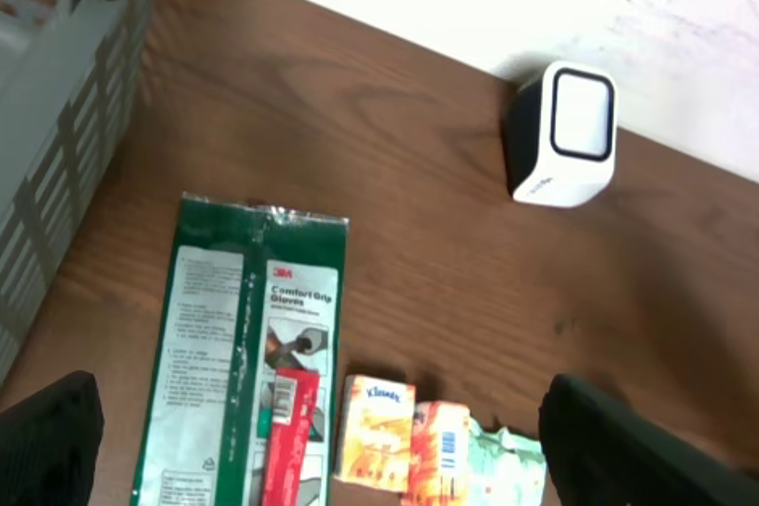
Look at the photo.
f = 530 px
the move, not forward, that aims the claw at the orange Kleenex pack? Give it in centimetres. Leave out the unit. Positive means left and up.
-6.3, -23.9

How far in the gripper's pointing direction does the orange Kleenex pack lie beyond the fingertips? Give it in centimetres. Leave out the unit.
20.1

